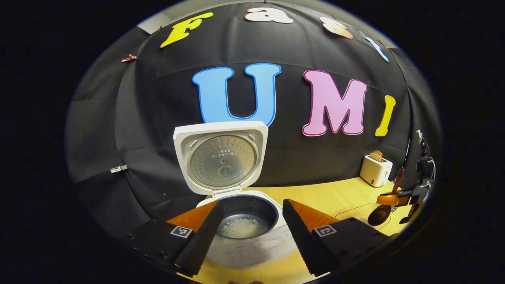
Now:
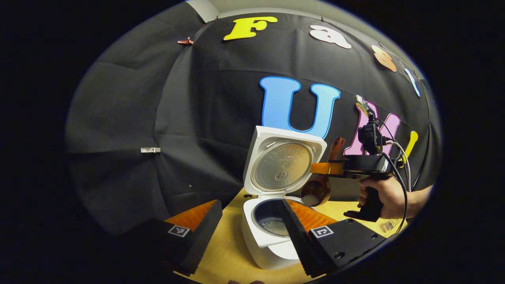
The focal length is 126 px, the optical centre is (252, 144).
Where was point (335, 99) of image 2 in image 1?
[276, 75]
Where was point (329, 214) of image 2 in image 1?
[309, 200]
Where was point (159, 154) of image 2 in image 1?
[127, 171]
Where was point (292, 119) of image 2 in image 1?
[232, 107]
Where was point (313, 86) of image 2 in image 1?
[247, 68]
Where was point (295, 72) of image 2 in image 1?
[226, 59]
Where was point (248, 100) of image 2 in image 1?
[186, 100]
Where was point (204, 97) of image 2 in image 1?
[150, 107]
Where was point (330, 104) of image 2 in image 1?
[271, 82]
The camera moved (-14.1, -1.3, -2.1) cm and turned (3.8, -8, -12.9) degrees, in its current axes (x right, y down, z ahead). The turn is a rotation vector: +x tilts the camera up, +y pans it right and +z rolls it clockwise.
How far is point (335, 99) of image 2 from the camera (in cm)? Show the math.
Same point in image 1: (276, 75)
Lens distortion: too large to triangulate
Depth ≈ 40.9 cm
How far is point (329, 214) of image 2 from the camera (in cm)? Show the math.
Same point in image 1: (309, 200)
Lens distortion: too large to triangulate
Depth ≈ 47.9 cm
